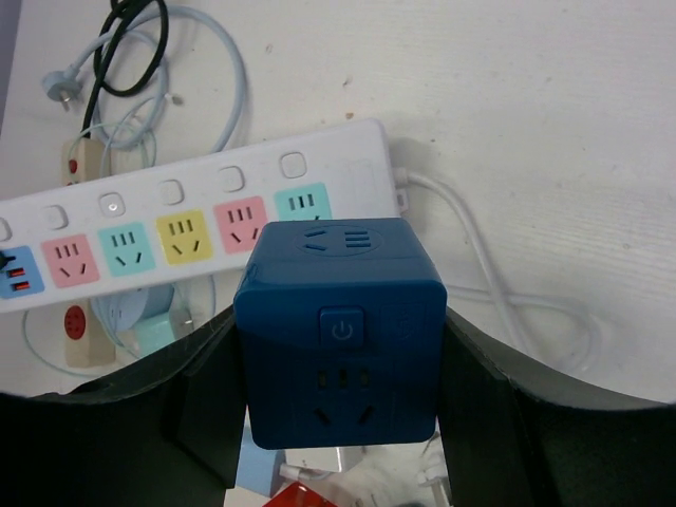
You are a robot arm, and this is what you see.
Comparing point <149, 388> and point <539, 206>, the smaller distance from the camera belongs to point <149, 388>.
For point <506, 285> versus point <325, 16>, closer to the camera is point <506, 285>.
Along the camera's viewing axis, point <237, 315> is 112 mm out.
The range from the camera to point <522, 160> is 260 mm.
The distance of point <506, 285> from point <325, 16> is about 252 mm.
Seen from the camera, point <219, 50> lies at a depth of 386 mm.
The distance from point <237, 315> to point <219, 50> is 358 mm.
